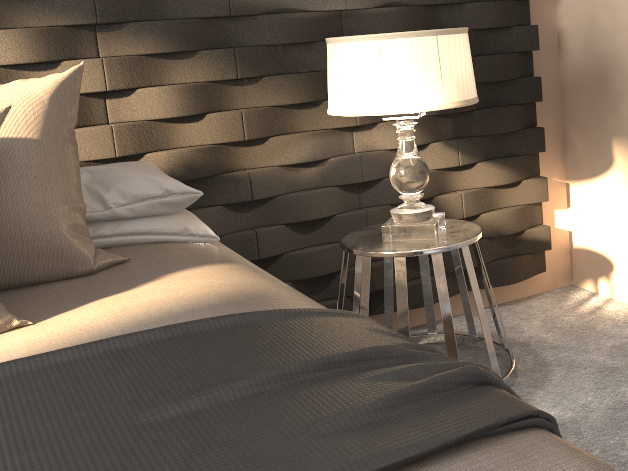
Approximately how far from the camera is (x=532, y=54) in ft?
10.9

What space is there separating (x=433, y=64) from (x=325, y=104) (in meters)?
0.63

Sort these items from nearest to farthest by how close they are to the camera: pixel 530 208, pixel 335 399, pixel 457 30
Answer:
pixel 335 399 → pixel 457 30 → pixel 530 208

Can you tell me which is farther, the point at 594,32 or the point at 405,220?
the point at 594,32

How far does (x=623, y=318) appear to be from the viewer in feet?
10.3

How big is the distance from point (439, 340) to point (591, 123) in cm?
104

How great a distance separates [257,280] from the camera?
200 cm

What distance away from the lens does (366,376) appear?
129 centimetres

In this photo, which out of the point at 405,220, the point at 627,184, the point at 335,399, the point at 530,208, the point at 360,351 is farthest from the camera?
the point at 530,208

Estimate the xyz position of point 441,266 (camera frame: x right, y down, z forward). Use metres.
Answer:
(0.37, 0.09, 2.58)

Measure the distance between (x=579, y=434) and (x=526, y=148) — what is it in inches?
52.8

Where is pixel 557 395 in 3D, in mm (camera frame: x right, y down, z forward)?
(724, 480, 2588)

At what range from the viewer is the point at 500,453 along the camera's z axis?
1095mm

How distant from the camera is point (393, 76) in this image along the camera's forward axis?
8.02ft

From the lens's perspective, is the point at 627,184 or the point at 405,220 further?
the point at 627,184

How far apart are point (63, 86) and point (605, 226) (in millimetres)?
2100

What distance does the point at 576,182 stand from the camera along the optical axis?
11.4ft

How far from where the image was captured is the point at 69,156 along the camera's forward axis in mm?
2146

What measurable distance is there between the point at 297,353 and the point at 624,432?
1.29 m

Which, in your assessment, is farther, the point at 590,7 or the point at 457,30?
the point at 590,7

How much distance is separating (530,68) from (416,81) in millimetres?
1063

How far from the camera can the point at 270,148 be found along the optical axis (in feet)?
9.72

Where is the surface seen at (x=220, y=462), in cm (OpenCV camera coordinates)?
(-11, 26, 107)
